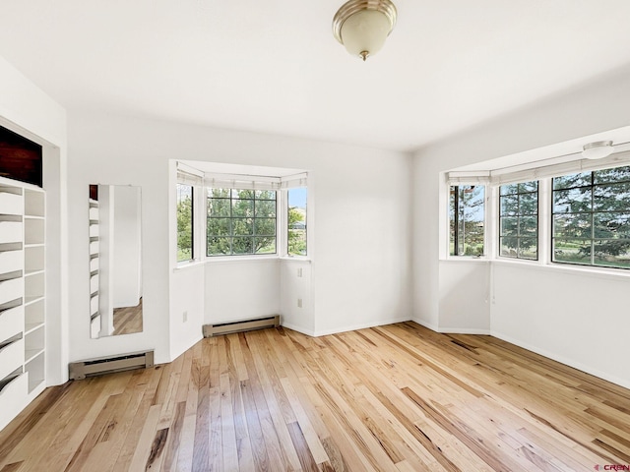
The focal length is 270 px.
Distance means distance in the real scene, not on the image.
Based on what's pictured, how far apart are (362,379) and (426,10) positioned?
105 inches

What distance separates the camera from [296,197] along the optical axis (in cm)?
373

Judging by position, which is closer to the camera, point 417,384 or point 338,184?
point 417,384

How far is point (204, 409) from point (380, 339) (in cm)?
208

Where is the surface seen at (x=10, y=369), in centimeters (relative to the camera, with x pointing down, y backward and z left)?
(94, -193, 215)

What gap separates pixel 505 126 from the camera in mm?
2734

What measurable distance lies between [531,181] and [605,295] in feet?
4.39

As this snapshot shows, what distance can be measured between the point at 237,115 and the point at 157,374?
8.41 feet

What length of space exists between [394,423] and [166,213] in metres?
2.70

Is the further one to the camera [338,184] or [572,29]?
[338,184]

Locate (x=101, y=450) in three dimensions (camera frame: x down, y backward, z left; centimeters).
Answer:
(132, -168, 131)

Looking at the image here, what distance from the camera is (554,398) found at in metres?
2.18

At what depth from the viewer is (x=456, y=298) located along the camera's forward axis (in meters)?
3.54

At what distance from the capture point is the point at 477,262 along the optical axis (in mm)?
3486

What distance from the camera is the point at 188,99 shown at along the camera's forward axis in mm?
2293

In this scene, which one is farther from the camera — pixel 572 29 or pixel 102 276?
pixel 102 276

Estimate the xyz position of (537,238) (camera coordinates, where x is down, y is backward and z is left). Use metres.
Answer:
(0.03, -3.09, -2.52)

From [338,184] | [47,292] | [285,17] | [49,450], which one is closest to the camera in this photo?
[285,17]

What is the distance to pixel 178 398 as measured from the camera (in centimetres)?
220

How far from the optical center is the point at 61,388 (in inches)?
91.7

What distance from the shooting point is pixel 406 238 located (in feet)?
13.0

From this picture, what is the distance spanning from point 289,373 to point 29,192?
271cm

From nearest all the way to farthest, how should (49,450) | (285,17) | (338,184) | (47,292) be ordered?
(285,17) → (49,450) → (47,292) → (338,184)
